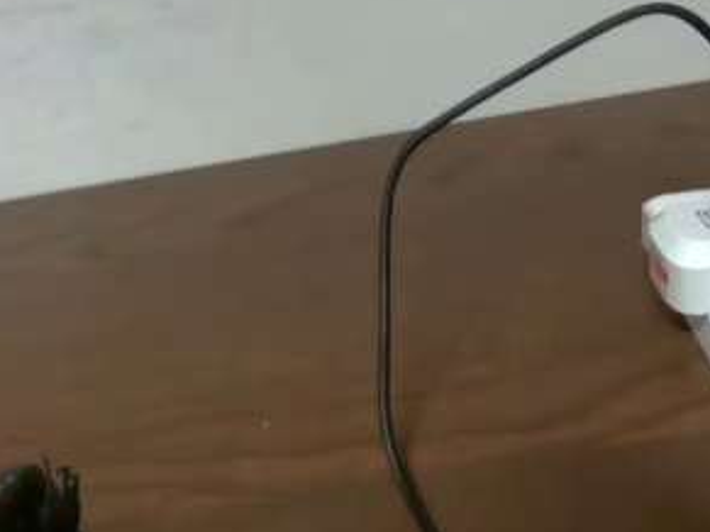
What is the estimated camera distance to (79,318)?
0.49 metres

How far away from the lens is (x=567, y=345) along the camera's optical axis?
0.37 metres

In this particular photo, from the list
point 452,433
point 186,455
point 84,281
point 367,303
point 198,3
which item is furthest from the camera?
point 198,3

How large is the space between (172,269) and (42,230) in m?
0.15

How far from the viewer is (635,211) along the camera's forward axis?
452mm

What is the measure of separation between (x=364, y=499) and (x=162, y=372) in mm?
152

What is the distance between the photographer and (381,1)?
56.9 cm

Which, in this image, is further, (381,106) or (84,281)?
(381,106)

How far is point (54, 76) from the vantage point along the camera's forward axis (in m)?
0.61

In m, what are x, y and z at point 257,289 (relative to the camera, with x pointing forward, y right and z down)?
(0.473, -0.056, 0.013)

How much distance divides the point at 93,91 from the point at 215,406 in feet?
1.06

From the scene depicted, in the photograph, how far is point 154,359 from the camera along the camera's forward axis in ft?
1.43

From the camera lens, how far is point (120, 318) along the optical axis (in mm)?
481

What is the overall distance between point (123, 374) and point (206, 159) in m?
0.25

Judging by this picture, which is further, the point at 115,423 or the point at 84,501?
the point at 115,423

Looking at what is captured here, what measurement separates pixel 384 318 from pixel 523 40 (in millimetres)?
283

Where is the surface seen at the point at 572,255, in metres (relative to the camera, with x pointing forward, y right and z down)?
(0.429, 0.121, -0.006)

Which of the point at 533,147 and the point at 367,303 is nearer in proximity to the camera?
the point at 367,303

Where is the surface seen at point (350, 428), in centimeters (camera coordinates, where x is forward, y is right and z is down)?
(35.8, -0.1, 7.2)

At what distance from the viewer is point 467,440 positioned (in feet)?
1.10

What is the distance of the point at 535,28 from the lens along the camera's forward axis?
575mm

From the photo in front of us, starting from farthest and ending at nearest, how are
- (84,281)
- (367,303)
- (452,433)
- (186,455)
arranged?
(84,281)
(367,303)
(186,455)
(452,433)

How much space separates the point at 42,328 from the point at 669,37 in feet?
1.57
